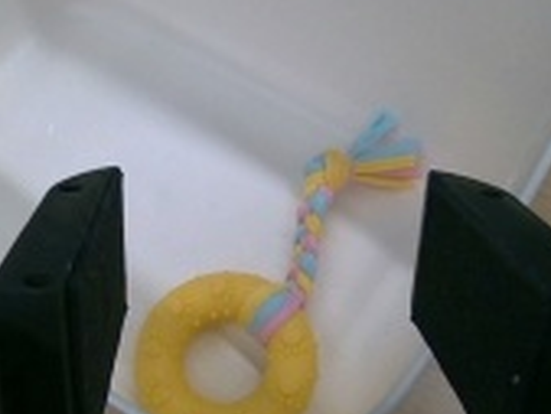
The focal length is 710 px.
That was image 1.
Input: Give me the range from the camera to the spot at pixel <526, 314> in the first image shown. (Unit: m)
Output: 0.078 meters
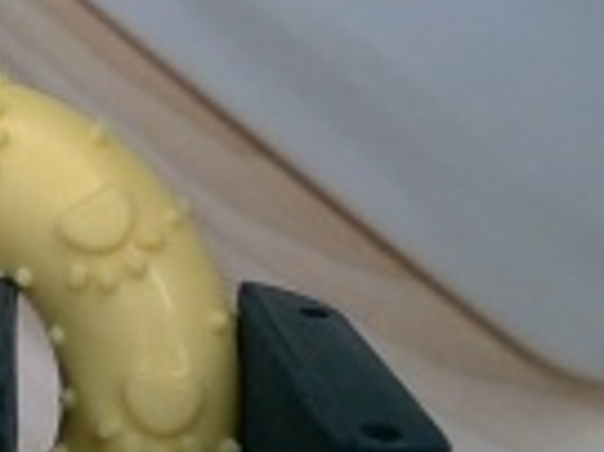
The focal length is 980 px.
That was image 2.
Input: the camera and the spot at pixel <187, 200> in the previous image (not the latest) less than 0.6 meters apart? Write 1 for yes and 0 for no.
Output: 1
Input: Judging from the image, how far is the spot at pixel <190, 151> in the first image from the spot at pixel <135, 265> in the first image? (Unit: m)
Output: 0.061 meters
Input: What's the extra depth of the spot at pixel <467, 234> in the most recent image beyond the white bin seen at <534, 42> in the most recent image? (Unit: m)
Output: 0.048 meters
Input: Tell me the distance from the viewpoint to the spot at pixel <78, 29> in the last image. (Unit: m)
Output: 0.279 meters
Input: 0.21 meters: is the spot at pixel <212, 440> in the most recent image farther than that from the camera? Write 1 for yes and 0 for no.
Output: 0
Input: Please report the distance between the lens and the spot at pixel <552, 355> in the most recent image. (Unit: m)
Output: 0.238 meters
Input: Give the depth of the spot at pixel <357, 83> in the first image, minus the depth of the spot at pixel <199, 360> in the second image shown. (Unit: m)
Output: 0.216 meters
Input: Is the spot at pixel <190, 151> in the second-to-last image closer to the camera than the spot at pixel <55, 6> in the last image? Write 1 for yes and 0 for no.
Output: 0
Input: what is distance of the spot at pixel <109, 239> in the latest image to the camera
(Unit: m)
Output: 0.091 meters
